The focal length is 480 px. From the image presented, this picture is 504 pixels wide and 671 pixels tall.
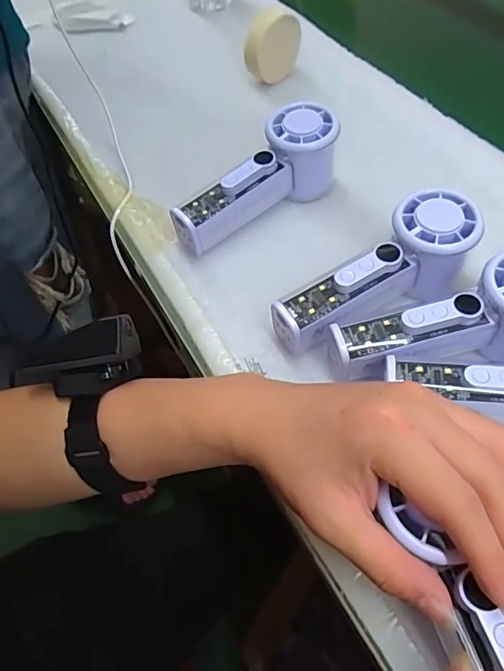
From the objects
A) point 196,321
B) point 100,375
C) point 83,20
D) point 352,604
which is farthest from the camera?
point 83,20

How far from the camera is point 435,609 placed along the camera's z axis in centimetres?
20.0

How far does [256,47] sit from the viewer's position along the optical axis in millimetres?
474

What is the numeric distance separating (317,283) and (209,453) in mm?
129

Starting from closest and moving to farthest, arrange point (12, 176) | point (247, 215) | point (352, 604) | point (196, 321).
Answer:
point (352, 604) → point (196, 321) → point (247, 215) → point (12, 176)

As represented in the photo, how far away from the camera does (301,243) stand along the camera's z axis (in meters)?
0.405

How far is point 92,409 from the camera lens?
0.956 ft

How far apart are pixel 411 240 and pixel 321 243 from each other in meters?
0.112

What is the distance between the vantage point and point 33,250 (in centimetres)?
51.3

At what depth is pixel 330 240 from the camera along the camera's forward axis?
1.357ft

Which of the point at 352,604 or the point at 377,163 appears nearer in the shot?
the point at 352,604

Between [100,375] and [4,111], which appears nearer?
[100,375]

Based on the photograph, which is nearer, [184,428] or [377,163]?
[184,428]

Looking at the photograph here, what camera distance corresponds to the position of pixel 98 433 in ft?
0.944

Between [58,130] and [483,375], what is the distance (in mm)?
472

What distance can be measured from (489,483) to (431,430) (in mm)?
33

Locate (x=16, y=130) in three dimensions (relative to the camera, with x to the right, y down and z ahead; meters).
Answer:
(-0.238, -0.207, 0.494)

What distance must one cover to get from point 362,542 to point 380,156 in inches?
16.68

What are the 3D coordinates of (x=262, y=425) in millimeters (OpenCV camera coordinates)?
(6, 47, 244)

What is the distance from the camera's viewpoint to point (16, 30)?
1.533 feet

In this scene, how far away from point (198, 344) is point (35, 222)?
27.9 cm

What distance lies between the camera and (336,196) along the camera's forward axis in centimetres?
41.6

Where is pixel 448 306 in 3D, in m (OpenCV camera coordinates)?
(0.121, -0.017, 0.290)
